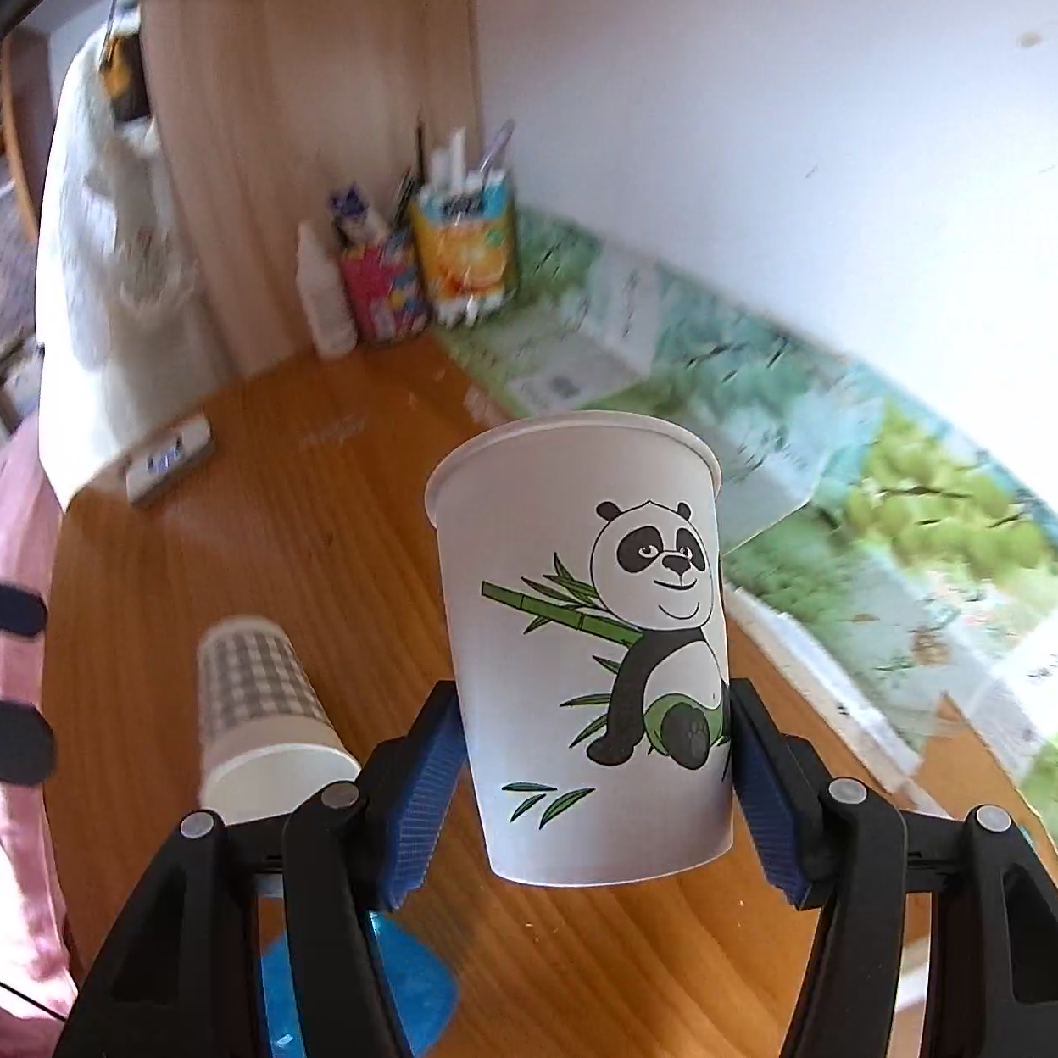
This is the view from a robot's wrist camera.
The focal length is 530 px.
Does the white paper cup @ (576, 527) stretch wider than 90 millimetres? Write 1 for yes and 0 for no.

0

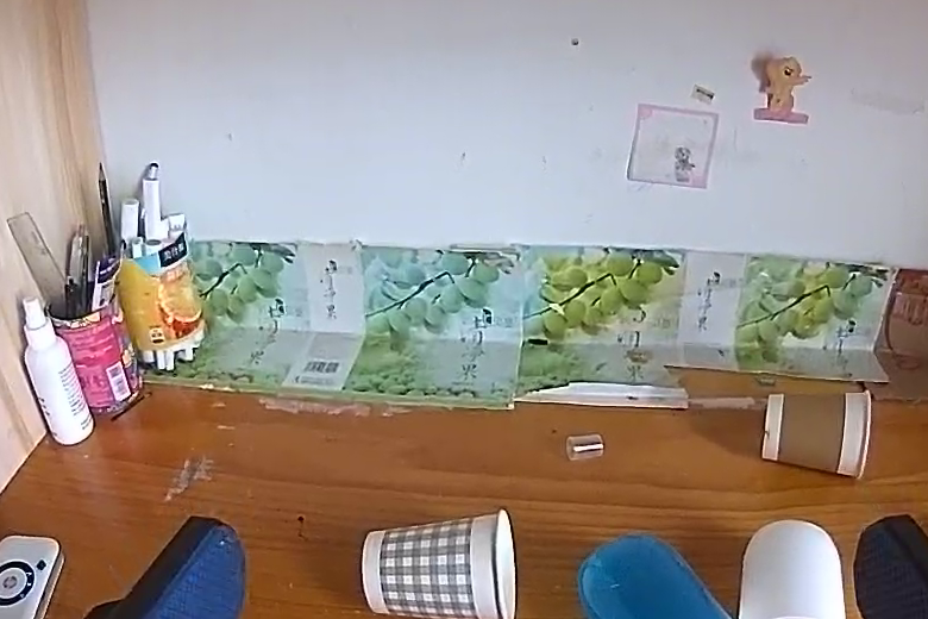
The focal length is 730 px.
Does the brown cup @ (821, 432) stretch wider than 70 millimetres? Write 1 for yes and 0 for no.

0

